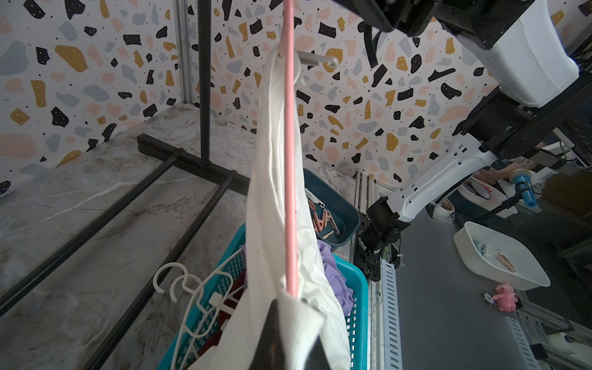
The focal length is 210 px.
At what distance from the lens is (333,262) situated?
15.53 inches

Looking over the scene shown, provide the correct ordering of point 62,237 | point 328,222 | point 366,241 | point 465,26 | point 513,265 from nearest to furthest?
point 465,26, point 62,237, point 366,241, point 328,222, point 513,265

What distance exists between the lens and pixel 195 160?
0.559m

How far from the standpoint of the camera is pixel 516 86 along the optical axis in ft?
0.931

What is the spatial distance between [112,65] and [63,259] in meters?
0.456

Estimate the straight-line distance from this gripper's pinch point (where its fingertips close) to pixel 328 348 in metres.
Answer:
0.080

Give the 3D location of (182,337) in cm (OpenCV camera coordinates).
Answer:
(-14.1, 17.4, 26.7)

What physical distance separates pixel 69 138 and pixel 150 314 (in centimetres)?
45.7

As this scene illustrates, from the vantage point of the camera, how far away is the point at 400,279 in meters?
0.556

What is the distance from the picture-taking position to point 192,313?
28.8cm

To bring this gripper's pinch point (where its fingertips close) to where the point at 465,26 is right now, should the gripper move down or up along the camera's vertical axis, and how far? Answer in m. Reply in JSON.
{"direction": "up", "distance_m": 0.201}

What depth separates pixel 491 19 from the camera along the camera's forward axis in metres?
0.196

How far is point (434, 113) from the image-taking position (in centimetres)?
65.1

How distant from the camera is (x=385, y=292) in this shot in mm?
516

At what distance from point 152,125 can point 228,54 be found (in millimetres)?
327

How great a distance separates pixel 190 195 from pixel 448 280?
0.758 metres

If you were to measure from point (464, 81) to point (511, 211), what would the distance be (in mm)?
554

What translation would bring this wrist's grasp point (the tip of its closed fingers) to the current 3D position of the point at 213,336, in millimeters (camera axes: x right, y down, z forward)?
(-106, 131, 185)

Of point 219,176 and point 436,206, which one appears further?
point 436,206

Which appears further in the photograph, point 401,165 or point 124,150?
point 401,165

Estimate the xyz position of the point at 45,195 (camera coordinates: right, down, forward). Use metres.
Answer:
(-0.514, 0.005, 0.432)

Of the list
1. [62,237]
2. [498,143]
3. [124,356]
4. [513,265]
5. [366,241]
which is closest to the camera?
[124,356]

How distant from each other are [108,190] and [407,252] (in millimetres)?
807

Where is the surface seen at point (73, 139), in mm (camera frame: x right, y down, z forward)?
(-538, -123, 509)

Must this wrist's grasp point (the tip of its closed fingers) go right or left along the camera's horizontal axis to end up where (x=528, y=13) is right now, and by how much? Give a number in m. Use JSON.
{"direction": "right", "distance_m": 0.247}

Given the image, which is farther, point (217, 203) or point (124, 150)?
point (124, 150)

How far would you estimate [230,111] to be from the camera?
80.7 cm
